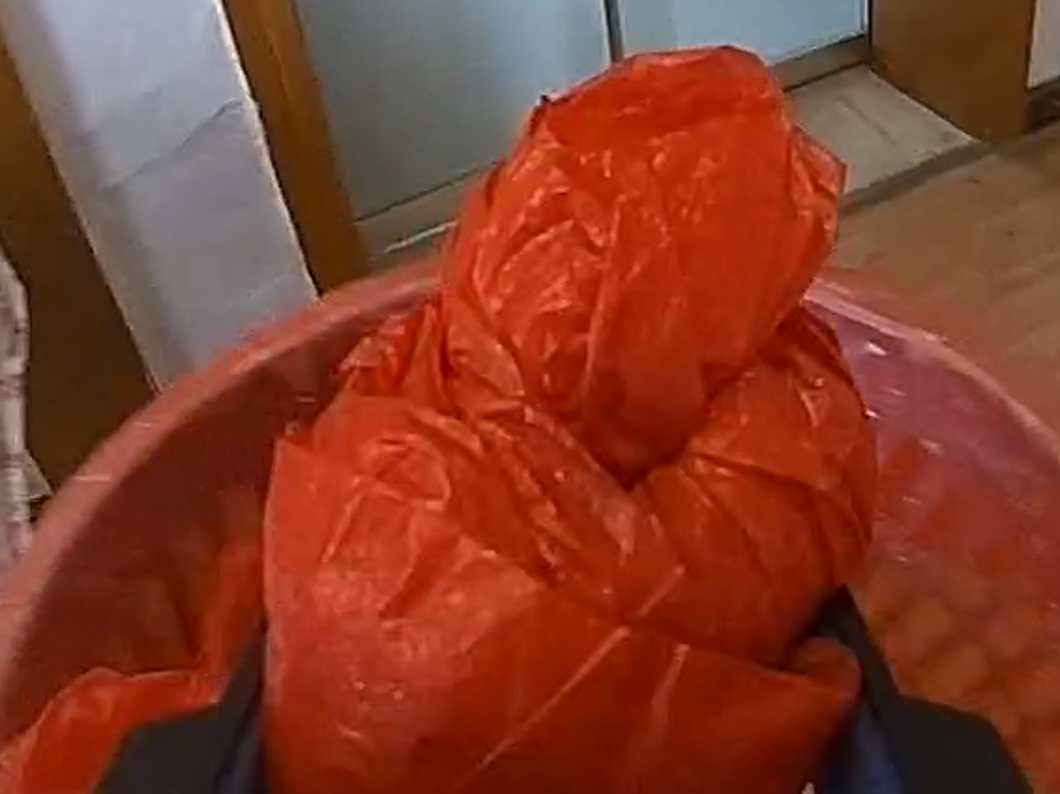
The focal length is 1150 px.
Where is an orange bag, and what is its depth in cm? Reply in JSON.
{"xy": [564, 523], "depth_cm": 9.5}
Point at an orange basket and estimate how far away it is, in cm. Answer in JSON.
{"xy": [1032, 590], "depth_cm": 26.2}
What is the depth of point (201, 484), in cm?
30.2
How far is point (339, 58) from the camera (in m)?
1.41
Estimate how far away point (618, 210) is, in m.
0.11
